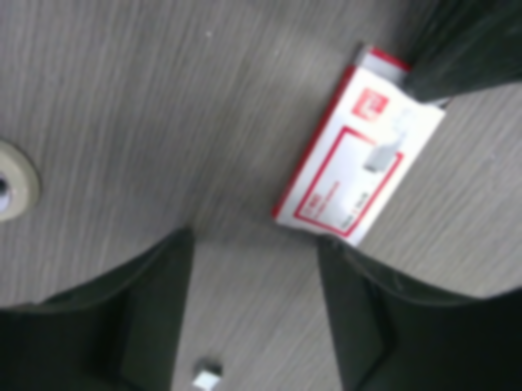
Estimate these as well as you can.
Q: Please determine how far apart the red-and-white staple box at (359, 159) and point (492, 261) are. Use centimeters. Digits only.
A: 9.5
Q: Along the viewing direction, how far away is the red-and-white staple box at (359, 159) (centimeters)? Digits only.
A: 12.3
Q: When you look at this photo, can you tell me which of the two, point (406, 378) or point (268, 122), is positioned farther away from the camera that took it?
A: point (268, 122)
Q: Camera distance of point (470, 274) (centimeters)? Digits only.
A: 16.0
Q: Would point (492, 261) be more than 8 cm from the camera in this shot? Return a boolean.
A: true
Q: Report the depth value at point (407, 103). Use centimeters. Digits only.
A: 11.5
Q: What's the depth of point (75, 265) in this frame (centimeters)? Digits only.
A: 16.0
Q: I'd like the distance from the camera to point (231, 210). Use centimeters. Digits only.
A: 14.6
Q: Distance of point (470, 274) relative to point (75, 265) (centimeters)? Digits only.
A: 19.9
